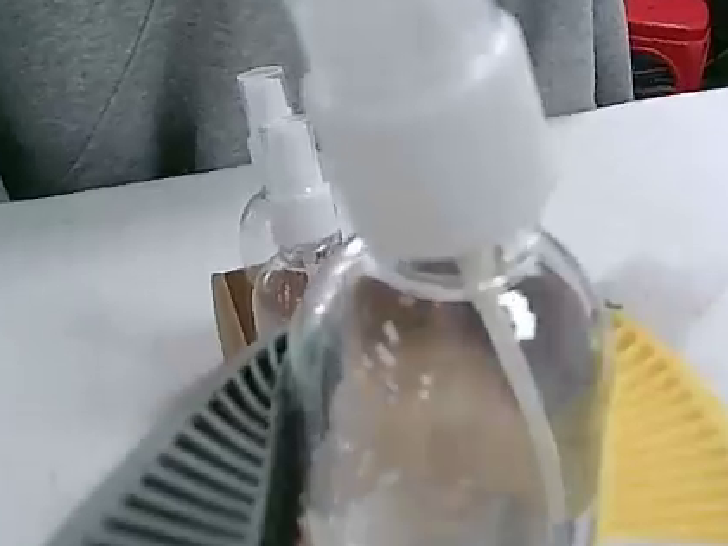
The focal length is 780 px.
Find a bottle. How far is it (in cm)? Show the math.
Position in the image: (301, 213)
Endpoints: (269, 227), (339, 230)
Span in pixels = sqrt((339 - 269)^2 + (230 - 227)^2) = 70 px
Actual span: about 2.4 cm
Distance = focal length * actual span / span in pixels = 780 * 2.4 / 70 = 26.7 cm
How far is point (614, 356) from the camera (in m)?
0.103
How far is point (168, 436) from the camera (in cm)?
9.3
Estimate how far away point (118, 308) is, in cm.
40.8
